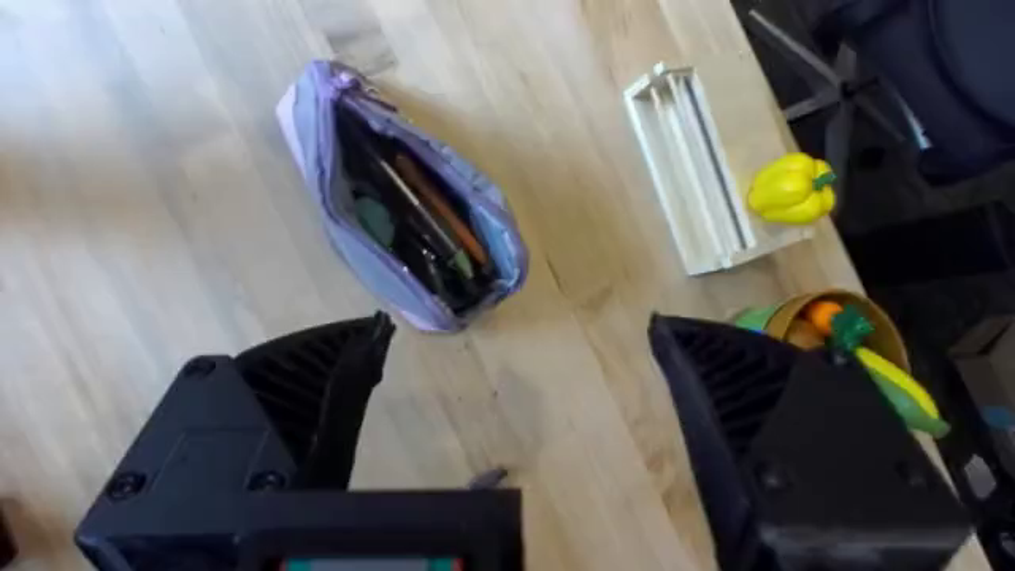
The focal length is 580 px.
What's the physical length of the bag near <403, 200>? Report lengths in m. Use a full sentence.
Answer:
The object referred to as the bag near <403, 200> is roughly 0.208 m long.
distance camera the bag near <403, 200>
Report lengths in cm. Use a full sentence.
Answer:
The bag near <403, 200> is at a depth of 42.4 cm.
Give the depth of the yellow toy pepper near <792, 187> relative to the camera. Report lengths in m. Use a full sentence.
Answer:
The estimated depth of the yellow toy pepper near <792, 187> from the camera is 0.468 m.
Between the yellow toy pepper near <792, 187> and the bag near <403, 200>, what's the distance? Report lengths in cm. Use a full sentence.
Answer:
Measured in 3D, the distance from the yellow toy pepper near <792, 187> to the bag near <403, 200> is 30.8 cm.
